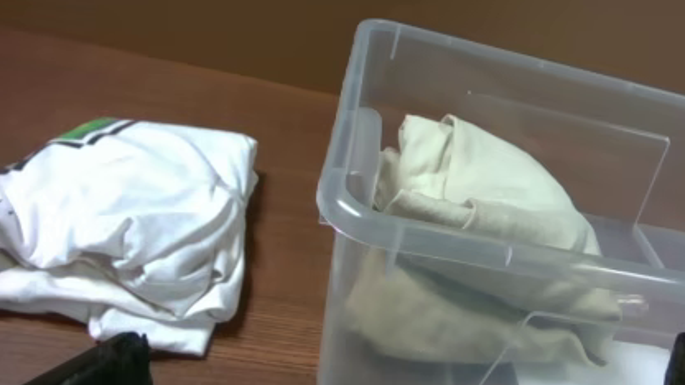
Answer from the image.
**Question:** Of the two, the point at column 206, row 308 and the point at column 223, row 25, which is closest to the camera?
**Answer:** point at column 206, row 308

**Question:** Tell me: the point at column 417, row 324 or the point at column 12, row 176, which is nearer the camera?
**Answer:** point at column 417, row 324

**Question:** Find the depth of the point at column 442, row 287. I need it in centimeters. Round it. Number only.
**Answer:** 22

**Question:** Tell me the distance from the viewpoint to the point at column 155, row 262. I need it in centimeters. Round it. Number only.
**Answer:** 30

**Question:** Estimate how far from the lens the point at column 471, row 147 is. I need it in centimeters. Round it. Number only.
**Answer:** 39

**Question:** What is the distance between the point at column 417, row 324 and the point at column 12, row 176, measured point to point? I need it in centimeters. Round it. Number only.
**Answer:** 26

